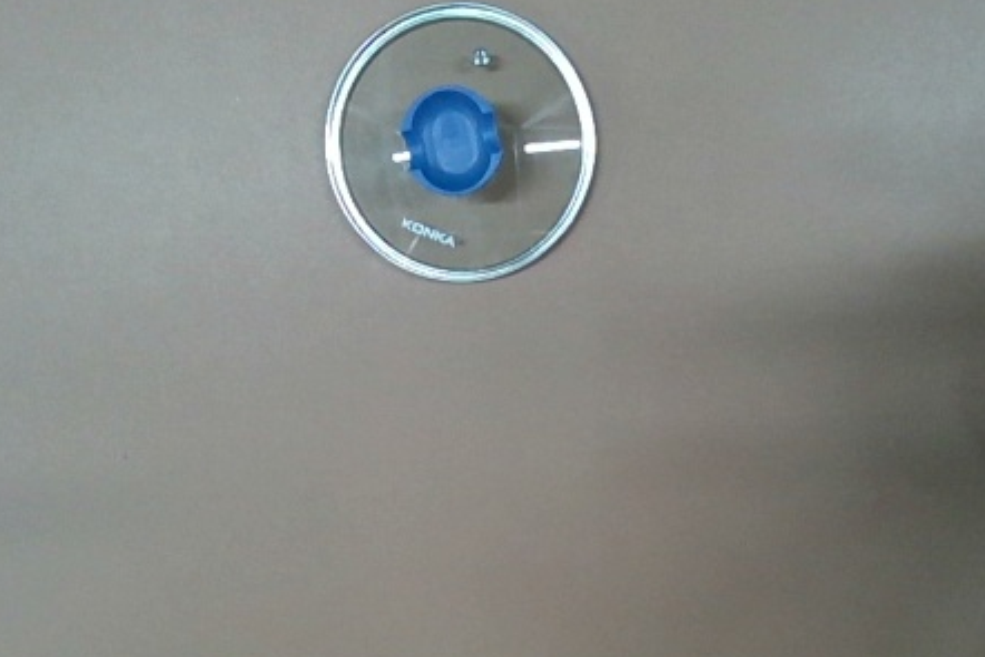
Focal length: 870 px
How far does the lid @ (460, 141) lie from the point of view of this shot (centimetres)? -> 50.6 centimetres
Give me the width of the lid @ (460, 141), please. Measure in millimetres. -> 172 millimetres
